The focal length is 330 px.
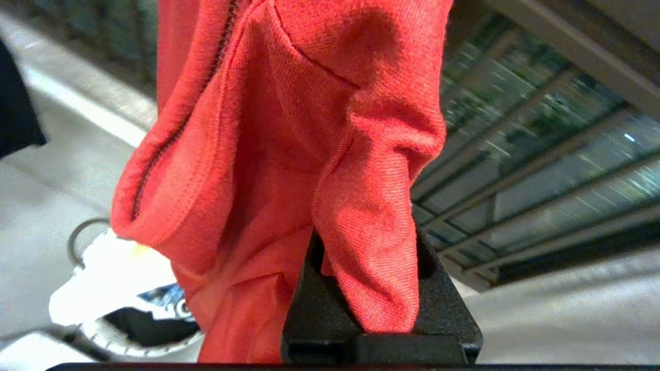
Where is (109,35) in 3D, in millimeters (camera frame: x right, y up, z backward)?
(-641, 432, -958)

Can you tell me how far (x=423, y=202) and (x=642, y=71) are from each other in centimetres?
60.3

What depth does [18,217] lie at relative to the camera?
101.6 cm

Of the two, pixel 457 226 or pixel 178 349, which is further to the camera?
pixel 457 226

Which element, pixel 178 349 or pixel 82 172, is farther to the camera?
pixel 82 172

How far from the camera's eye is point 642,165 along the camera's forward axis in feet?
2.151

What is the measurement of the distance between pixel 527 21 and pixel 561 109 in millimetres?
212

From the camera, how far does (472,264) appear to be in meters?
1.125

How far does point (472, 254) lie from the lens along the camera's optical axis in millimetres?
1126

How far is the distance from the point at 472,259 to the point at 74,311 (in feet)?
3.673

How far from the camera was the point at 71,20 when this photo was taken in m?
0.968

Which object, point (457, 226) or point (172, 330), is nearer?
point (172, 330)

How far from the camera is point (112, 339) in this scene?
30.46 inches

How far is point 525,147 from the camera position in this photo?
2.376 feet

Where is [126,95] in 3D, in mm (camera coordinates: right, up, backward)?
(-644, 280, -1040)

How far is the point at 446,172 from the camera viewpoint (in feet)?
2.903

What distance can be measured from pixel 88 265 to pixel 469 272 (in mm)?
1092

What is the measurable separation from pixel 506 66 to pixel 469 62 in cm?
6.2

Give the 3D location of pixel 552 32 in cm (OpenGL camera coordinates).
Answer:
(32.8, 22.7, -49.5)

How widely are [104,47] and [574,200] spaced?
137.0 cm

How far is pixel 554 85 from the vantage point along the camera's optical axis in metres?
0.589
